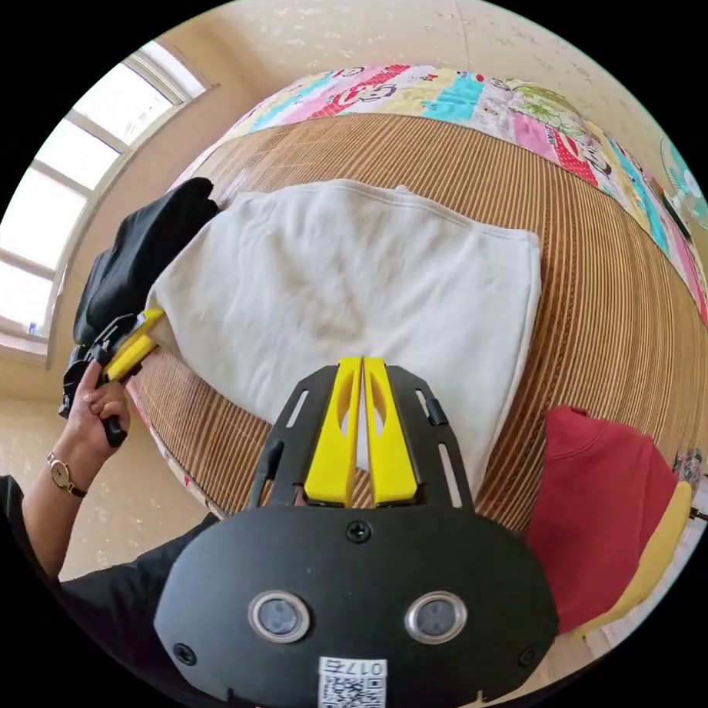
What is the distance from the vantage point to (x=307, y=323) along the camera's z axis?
0.672 feet

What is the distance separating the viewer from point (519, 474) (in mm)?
155

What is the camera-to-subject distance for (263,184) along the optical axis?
325 mm

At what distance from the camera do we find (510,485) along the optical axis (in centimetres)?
15.6

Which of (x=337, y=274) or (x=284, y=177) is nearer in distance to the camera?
(x=337, y=274)

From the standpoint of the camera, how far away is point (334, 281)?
0.688 ft

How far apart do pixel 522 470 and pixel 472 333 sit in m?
0.148

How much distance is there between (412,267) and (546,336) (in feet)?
0.519

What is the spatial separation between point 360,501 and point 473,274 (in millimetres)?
246

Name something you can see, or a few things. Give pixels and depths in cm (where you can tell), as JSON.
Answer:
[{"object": "folded white long sleeve", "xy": [350, 289], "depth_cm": 20.6}, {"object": "red garment", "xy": [603, 512]}, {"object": "striped woven mat", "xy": [603, 266]}, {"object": "patchwork sheet", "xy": [450, 90]}, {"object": "black garment", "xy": [135, 250]}, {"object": "window", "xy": [74, 151]}]

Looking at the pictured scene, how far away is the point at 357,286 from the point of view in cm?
20.6

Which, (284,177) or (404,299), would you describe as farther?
(284,177)

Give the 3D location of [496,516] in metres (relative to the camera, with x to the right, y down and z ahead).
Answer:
(0.145, 0.162, 0.151)

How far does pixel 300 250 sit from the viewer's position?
0.218m

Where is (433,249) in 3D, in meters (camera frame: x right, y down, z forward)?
(0.080, -0.106, 0.196)

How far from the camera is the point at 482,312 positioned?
0.170 m

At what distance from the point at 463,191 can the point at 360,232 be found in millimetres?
167
